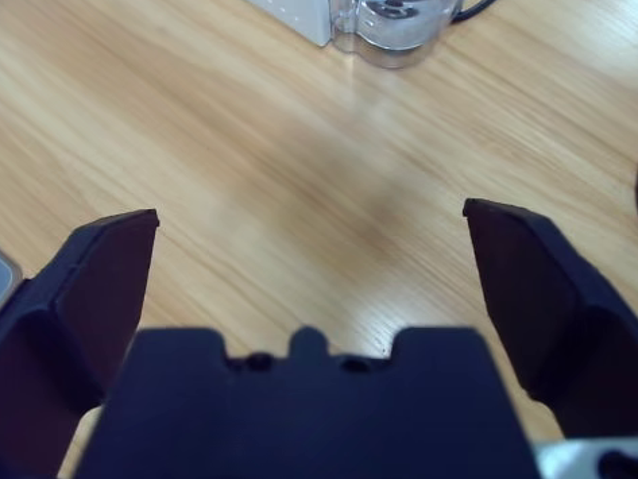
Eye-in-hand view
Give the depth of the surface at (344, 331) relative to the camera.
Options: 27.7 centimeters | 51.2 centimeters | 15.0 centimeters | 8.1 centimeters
27.7 centimeters
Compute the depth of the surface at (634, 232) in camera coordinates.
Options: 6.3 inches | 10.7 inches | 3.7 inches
10.7 inches
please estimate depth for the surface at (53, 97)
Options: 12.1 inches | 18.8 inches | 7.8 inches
12.1 inches
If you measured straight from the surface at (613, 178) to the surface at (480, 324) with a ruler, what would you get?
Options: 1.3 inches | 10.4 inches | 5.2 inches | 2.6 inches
5.2 inches
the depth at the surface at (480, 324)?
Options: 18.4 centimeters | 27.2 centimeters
27.2 centimeters
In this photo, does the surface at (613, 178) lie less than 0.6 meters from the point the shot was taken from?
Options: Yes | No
Yes
